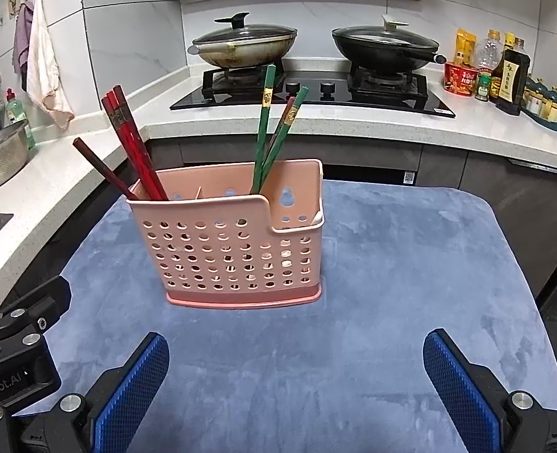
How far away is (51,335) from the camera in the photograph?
0.325 metres

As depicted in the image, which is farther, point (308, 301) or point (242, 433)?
point (308, 301)

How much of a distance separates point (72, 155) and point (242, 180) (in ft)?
1.909

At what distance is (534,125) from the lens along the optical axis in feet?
2.406

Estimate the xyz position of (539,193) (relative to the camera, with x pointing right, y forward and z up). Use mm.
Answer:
(719, 650, 108)

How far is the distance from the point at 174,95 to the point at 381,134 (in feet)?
2.223

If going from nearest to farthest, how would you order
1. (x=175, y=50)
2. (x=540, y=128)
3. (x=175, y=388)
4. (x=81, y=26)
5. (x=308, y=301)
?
(x=175, y=388), (x=308, y=301), (x=81, y=26), (x=540, y=128), (x=175, y=50)

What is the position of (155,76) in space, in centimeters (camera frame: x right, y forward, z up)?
(-43.4, 96.0, 52.8)

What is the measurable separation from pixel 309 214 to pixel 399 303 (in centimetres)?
14.7

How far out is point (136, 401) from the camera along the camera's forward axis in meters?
0.076

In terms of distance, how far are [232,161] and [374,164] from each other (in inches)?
13.65

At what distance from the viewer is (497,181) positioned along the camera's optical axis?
666 millimetres

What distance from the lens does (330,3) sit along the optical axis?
37.18 inches

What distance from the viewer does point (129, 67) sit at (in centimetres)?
80.2

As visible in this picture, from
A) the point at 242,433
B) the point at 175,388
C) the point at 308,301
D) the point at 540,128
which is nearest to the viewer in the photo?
the point at 242,433

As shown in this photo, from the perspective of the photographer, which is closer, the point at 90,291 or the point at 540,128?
the point at 90,291

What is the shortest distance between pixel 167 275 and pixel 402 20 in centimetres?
117.1

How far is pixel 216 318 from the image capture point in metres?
0.342

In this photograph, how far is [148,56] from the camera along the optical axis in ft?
2.934

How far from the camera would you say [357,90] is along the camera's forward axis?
81.4 cm

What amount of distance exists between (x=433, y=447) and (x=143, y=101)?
1.079 meters

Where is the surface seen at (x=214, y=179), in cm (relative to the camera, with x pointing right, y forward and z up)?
(-6.7, 32.3, 5.0)

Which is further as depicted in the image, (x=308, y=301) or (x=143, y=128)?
(x=143, y=128)
